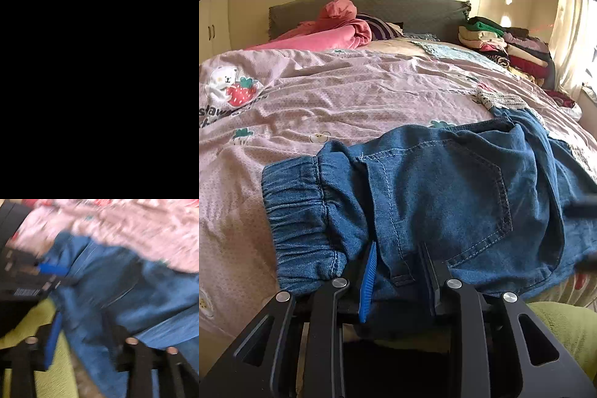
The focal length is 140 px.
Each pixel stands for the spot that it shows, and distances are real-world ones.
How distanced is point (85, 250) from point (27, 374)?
0.212m

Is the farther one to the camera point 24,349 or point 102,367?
point 102,367

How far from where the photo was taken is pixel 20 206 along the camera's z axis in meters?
0.091

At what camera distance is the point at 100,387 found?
13.9 cm

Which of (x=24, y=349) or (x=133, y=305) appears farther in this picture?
(x=133, y=305)

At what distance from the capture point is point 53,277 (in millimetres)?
179

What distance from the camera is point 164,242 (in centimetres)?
28.8

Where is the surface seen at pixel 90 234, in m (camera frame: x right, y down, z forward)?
(-0.020, -0.159, 0.320)

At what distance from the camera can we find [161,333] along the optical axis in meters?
0.150

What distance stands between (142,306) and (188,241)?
26.3 centimetres

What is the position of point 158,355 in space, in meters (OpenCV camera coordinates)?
(0.039, 0.038, 0.078)

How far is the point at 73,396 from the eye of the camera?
0.444 ft

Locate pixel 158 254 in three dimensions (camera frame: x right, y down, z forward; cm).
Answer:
(12.7, -8.7, 26.3)

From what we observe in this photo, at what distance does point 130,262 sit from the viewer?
0.722ft

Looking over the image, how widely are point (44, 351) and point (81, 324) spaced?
10.1 centimetres

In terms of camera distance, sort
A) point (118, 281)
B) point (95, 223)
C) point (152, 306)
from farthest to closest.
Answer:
point (95, 223) → point (118, 281) → point (152, 306)

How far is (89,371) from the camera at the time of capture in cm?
14.8

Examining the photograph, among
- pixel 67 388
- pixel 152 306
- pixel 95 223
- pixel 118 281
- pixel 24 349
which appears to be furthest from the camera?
pixel 95 223

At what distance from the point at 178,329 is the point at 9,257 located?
0.243 m

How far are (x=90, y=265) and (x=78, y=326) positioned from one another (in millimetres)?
106

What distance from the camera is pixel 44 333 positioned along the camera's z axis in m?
0.088

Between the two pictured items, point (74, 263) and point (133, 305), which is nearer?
point (133, 305)

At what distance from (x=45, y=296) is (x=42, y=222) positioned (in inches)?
13.97
